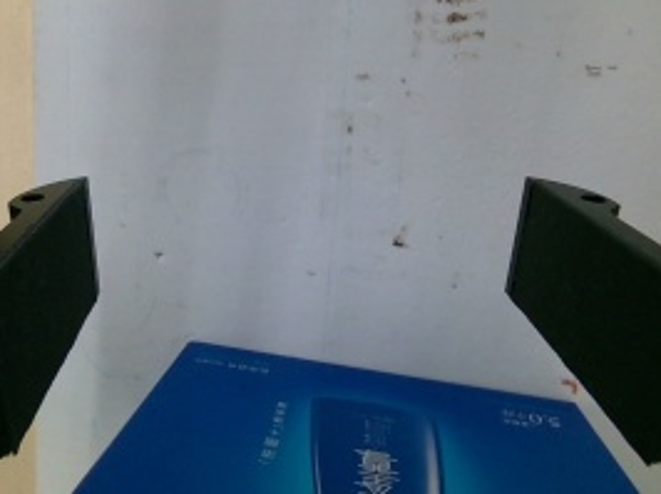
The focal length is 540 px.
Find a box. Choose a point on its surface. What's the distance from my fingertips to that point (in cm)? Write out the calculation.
Where the fingertips would meet: at (305, 226), depth: about 11.2 cm
Box: at (351, 430), depth: about 27.7 cm
Forward = object depth - fingertip depth = 27.7 - 11.2 = 16.5 cm
Right of the fingertips: about 4.0 cm
Down from the fingertips: about 11.6 cm
Straight-line distance = sqrt(forward^2 + right^2 + down^2) = sqrt(16.5^2 + 4.0^2 + 11.6^2) = 20.6 cm
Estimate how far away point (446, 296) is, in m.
0.33
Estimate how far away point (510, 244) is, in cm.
31.9
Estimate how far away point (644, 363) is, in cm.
7.4
